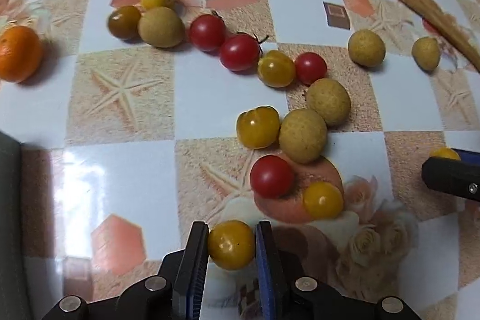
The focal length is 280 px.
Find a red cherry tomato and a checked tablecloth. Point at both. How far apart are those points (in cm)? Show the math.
Red cherry tomato: at (271, 175), depth ≈ 13.5 cm
Checked tablecloth: at (118, 161), depth ≈ 14.6 cm
Gap in the image plane ≈ 8.1 cm
Depth gap = 14.6 - 13.5 = 1.1 cm
Total distance = sqrt(gap in the image plane^2 + depth gap^2) = sqrt(8.1^2 + 1.1^2) = 8.2 cm
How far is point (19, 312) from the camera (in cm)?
10.5
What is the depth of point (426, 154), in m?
0.169
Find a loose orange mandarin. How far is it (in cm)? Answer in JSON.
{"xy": [17, 54], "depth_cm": 12.7}
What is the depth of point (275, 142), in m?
0.157
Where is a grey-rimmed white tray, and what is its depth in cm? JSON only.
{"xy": [0, 188], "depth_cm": 11.2}
